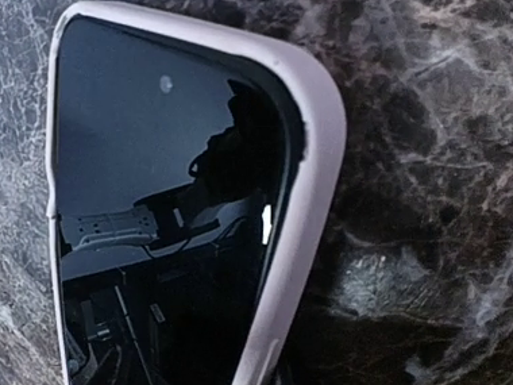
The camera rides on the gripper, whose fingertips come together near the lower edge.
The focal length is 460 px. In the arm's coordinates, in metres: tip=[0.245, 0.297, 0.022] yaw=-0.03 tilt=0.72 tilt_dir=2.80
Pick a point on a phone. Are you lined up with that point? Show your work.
Phone: at (196, 142)
Spot straight below the gripper: (202, 368)
Gap right in the picture ≈ 0.000 m
Gap up in the picture ≈ 0.052 m
Picture right, in the arm's axes = (cos(yaw), sin(yaw)) = (cos(-0.03), sin(-0.03)) = (1.000, -0.030)
Picture up, in the arm's axes = (-sin(yaw), cos(yaw)) = (0.030, 1.000)
Move = gap right × picture right + gap up × picture up = 0.000 × (1.000, -0.030) + 0.052 × (0.030, 1.000) = (0.002, 0.052) m
Goal = tip + move = (0.245, 0.297) + (0.002, 0.052) = (0.247, 0.349) m
Length of the move = √(0.002² + 0.052²) = 0.052 m
Lined up (within 0.02 m)? 0.052 ≥ 0.02, so no
